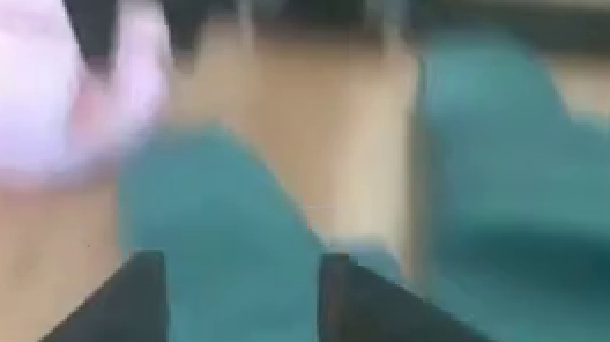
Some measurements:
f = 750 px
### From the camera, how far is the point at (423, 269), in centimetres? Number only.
35.6

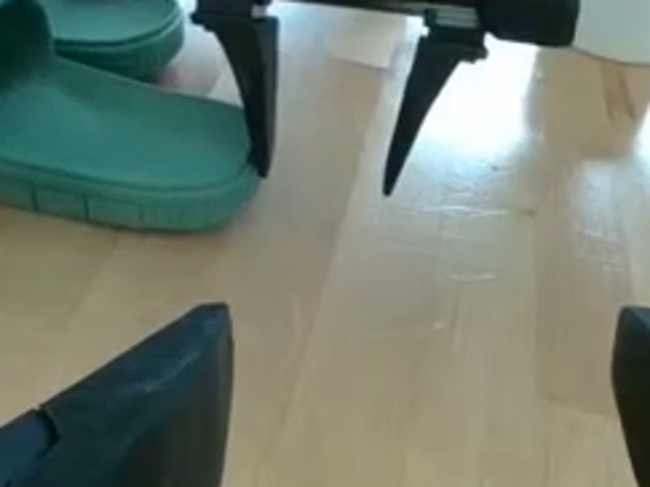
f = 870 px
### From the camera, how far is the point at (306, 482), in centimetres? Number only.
30.6

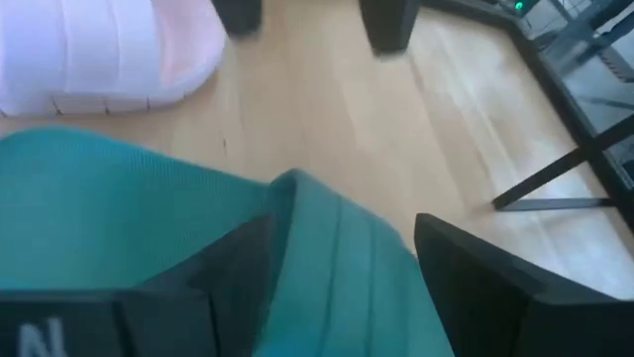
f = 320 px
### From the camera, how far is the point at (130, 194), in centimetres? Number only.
16.8

